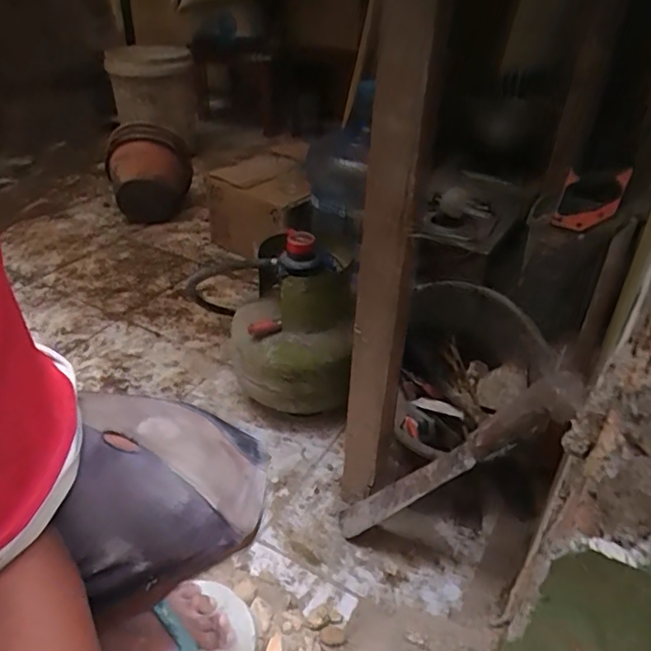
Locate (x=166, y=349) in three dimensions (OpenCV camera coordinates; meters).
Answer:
(-0.338, 0.052, 1.188)

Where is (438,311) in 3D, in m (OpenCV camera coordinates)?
(0.196, -0.024, 0.970)

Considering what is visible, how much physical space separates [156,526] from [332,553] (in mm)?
523

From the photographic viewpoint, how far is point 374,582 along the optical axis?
784 millimetres

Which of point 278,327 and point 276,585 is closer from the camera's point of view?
point 276,585

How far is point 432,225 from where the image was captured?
1447 mm

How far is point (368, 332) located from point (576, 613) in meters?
0.381

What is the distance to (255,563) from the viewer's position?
800mm

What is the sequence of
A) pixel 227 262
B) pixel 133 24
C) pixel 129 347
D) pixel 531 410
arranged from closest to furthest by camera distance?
pixel 531 410
pixel 129 347
pixel 227 262
pixel 133 24

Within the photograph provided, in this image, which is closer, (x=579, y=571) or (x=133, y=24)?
(x=579, y=571)

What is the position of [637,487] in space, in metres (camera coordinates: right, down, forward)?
(0.180, 0.093, 0.323)

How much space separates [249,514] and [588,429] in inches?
10.25

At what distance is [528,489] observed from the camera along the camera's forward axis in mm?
861

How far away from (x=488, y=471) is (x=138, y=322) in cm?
82.3

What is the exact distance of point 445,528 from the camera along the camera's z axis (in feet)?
2.770

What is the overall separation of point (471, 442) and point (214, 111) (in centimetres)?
240.2

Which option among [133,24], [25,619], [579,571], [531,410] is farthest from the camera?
[133,24]

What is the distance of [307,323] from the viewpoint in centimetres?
88.8

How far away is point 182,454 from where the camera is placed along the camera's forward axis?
1.189ft

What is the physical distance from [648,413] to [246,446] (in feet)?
0.849

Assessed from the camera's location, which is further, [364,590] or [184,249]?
[184,249]

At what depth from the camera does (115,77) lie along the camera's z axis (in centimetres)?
196.0

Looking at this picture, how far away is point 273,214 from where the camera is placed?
1.331 metres
